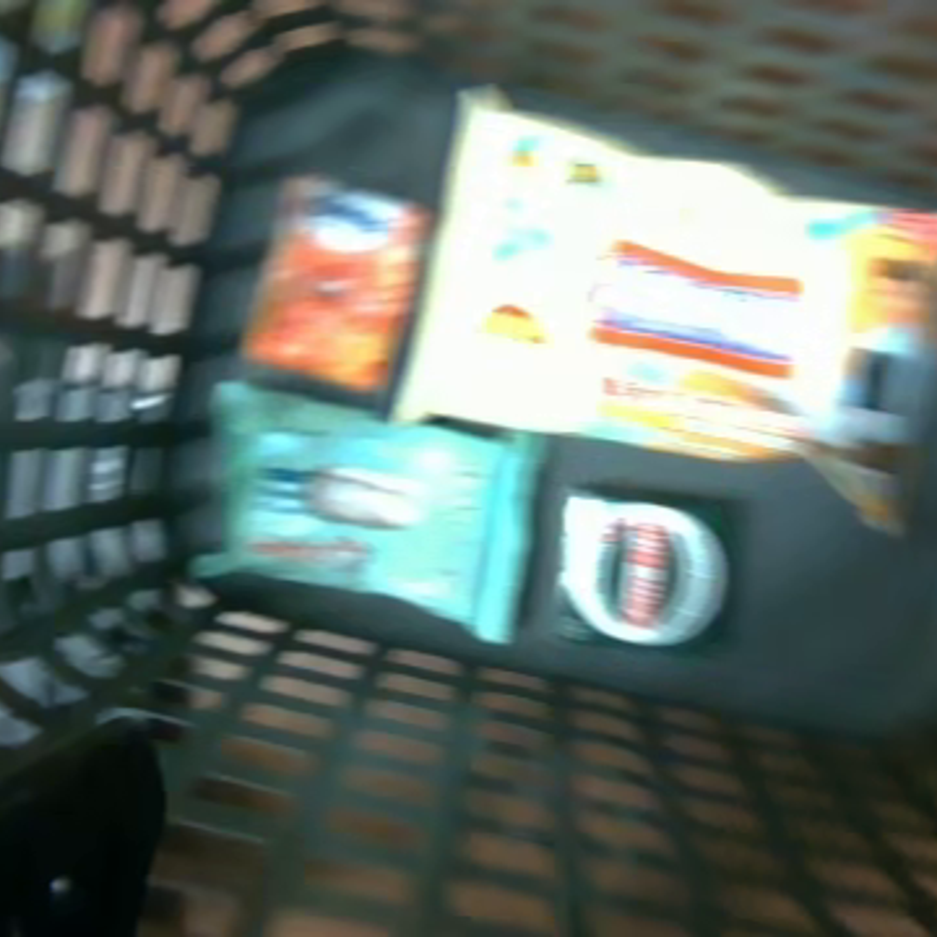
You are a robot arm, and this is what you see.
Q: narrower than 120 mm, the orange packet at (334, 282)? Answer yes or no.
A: yes
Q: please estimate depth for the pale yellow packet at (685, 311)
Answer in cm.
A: The camera sees the pale yellow packet at (685, 311) at a depth of 33.2 cm.
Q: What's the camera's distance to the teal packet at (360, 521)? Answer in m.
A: Looking through the camera, the teal packet at (360, 521) is about 0.330 m away.
